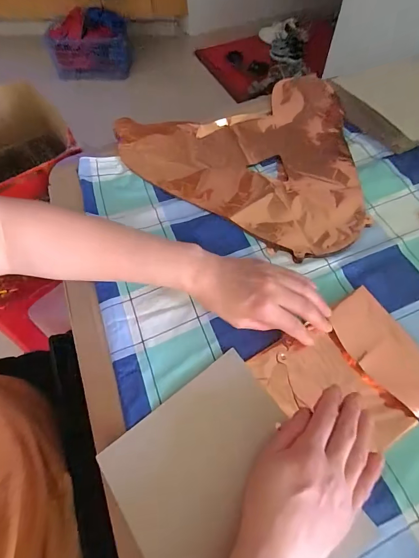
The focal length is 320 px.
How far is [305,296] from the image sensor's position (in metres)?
0.33

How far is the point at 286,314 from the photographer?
1.058ft

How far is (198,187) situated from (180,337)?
22.9 centimetres

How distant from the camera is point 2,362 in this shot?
50.3 cm

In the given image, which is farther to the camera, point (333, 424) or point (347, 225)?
point (347, 225)

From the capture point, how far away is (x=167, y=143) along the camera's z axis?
514mm

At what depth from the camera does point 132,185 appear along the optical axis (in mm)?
488

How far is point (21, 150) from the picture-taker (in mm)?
702

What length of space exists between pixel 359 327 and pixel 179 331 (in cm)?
20.2

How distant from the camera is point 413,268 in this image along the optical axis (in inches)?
15.77

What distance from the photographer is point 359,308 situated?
1.225ft

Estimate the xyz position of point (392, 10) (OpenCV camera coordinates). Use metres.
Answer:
(0.253, -0.372, 0.403)

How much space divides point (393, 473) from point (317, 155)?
42.1 cm

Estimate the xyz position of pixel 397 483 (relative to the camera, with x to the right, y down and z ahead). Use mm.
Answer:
(169, 180, 307)

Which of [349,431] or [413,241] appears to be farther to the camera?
[413,241]

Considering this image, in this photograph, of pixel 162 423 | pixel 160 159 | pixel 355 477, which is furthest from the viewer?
pixel 160 159

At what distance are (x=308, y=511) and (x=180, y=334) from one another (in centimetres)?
19.1

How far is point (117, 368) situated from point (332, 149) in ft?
1.48

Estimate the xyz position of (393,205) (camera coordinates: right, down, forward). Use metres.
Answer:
(0.261, -0.106, 0.445)

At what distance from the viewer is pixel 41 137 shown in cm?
67.9

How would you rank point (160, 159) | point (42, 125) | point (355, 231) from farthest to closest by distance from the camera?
point (42, 125), point (160, 159), point (355, 231)

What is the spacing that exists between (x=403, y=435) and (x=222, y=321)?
0.670 feet

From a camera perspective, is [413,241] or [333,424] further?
[413,241]
